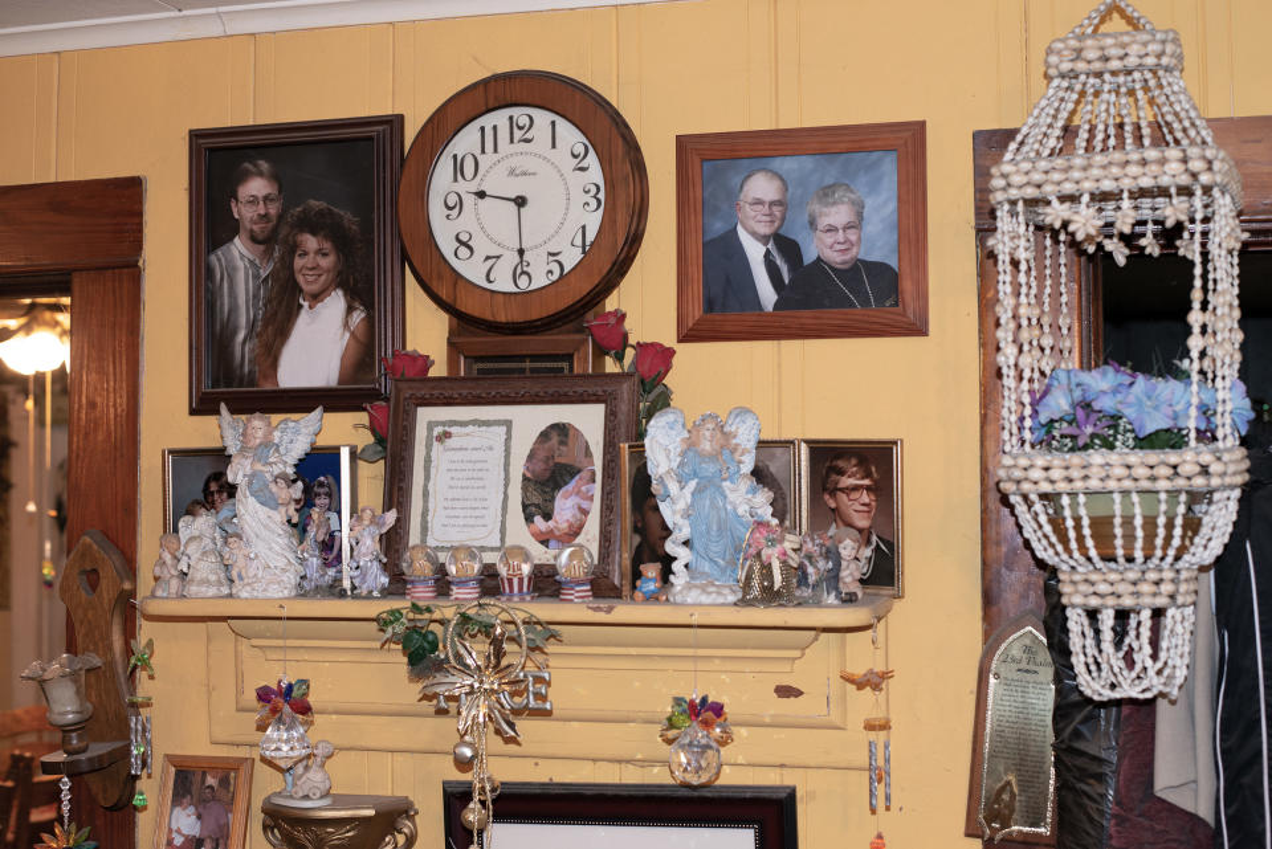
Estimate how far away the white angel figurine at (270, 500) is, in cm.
229.3
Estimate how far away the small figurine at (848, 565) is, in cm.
211.5
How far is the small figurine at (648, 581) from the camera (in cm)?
212.3
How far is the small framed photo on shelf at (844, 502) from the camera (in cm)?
223.0
